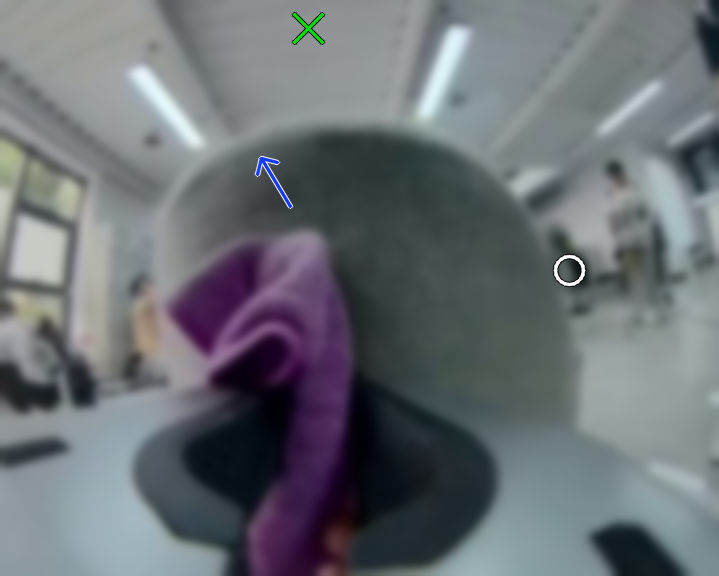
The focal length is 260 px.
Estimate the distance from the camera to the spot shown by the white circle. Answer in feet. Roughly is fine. 16 feet
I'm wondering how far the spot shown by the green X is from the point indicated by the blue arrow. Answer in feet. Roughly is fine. 8 feet
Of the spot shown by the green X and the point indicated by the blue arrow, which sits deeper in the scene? the spot shown by the green X
